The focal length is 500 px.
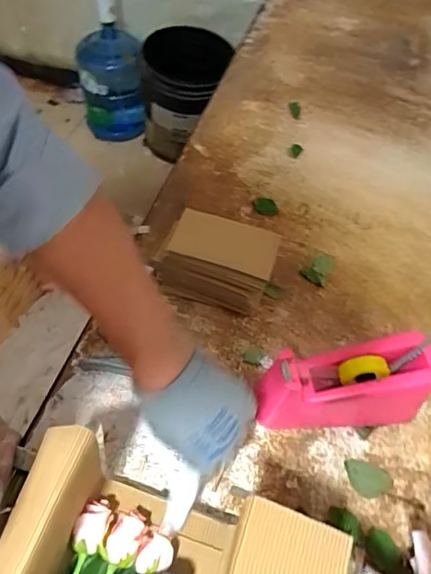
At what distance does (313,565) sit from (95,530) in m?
0.210

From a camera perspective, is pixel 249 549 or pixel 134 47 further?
pixel 134 47

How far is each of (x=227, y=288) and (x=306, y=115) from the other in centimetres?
45.1

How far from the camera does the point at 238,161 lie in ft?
2.809

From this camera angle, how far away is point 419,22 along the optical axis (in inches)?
45.47

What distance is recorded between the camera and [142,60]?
1.579 metres

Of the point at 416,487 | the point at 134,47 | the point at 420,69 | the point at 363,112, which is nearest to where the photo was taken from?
the point at 416,487

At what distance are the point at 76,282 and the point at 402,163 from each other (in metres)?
0.689

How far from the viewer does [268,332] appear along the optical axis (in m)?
0.684

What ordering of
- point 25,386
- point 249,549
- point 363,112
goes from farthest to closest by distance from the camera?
point 25,386, point 363,112, point 249,549

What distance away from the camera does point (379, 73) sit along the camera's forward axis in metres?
1.017

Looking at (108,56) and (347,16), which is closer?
(347,16)

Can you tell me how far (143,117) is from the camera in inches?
69.82

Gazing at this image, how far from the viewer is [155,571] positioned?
47.0 centimetres

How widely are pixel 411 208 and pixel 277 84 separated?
359 mm

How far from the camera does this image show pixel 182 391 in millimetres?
443

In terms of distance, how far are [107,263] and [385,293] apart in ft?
1.516

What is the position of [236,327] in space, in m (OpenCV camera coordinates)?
(0.028, 0.056, 0.685)

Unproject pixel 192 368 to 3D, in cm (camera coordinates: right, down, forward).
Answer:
(-2.1, 7.3, 44.7)

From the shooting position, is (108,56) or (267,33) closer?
(267,33)

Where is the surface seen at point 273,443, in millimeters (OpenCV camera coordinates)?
(69, 186, 602)

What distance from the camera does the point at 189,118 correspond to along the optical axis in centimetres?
159.3

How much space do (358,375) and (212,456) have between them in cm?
21.0
